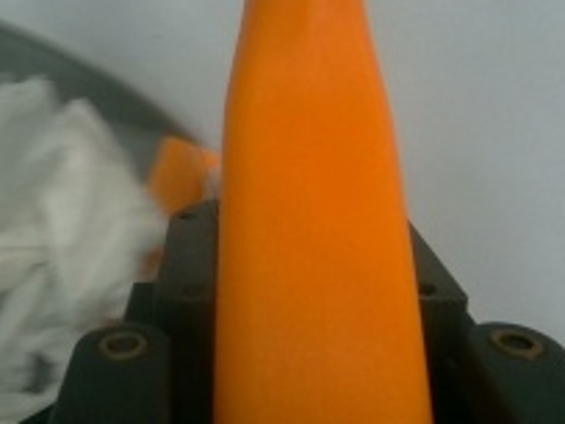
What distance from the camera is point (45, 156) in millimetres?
135

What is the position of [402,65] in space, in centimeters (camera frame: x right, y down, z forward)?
(3.2, -3.9, 16.5)

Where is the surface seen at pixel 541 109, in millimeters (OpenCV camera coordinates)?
(67, -27, 164)

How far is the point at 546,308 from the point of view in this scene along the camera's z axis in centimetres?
14.2

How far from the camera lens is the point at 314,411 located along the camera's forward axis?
0.07 meters

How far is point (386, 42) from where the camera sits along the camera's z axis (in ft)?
0.55

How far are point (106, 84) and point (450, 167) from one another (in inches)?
3.55

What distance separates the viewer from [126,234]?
0.416ft

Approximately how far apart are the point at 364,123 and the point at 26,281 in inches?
3.15

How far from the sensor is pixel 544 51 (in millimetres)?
172

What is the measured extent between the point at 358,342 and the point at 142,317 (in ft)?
0.10

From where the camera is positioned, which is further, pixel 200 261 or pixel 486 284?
pixel 486 284

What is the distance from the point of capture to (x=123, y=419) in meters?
0.06

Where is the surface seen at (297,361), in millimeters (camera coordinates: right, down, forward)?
(2, 17, 69)

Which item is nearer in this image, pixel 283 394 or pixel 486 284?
pixel 283 394

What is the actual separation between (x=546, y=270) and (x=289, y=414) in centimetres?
10.0

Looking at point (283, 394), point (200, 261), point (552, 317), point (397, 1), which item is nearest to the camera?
point (283, 394)

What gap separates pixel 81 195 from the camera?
12.8 cm

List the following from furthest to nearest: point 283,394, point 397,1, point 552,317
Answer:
point 397,1
point 552,317
point 283,394

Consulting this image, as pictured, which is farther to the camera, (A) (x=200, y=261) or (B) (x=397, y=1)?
(B) (x=397, y=1)

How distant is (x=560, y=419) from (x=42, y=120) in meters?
0.12

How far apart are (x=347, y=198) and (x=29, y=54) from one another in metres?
0.12

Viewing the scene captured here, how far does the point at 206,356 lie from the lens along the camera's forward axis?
3.11 inches
